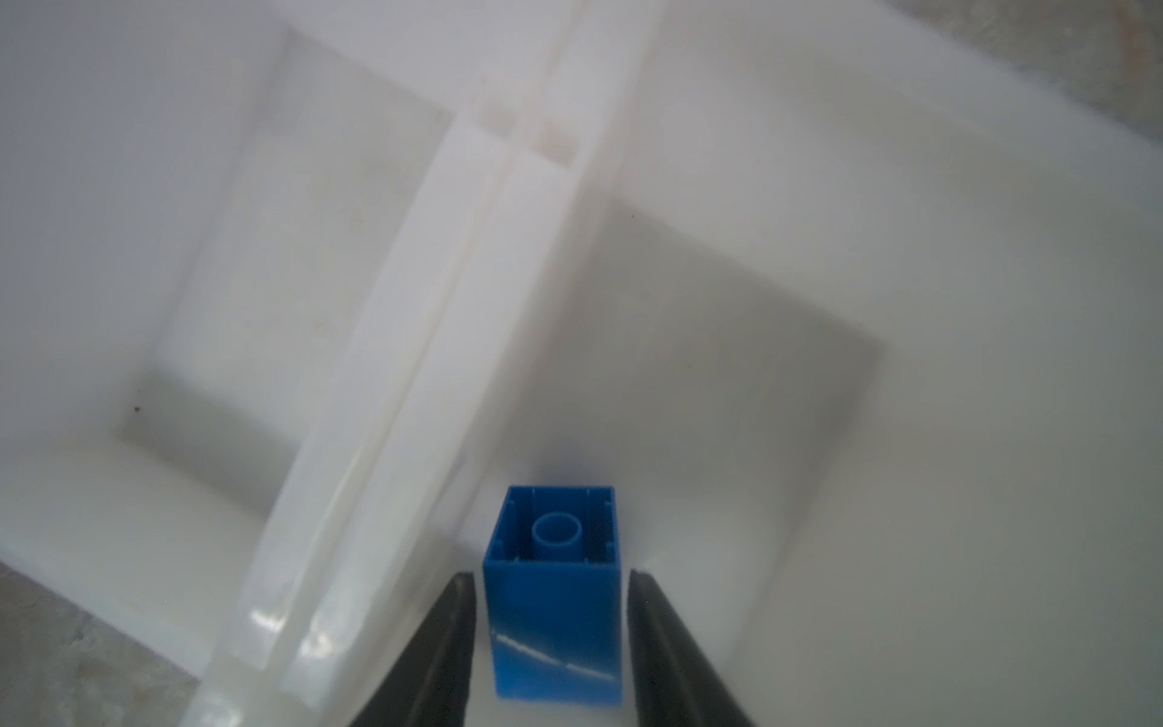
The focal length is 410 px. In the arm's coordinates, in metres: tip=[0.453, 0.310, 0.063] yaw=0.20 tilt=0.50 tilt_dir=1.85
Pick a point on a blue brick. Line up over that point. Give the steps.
Blue brick: at (553, 604)
Where the gripper would land: (547, 595)
Offset right in the image ≈ 0.002 m
Offset up in the image ≈ -0.002 m
Image right, in the arm's axes = (cos(yaw), sin(yaw)) = (cos(0.20), sin(0.20)) = (0.980, 0.199)
Image up, in the arm's axes = (-sin(yaw), cos(yaw)) = (-0.199, 0.980)
Move = offset right × image right + offset up × image up = 0.002 × (0.980, 0.199) + (-0.002) × (-0.199, 0.980) = (0.002, -0.002) m
New position = tip + move = (0.453, 0.310) + (0.002, -0.002) = (0.455, 0.308) m
Length of the move = √(0.002² + (-0.002)²) = 0.003 m
Lined up already (within 0.02 m)? 0.003 < 0.02, so yes
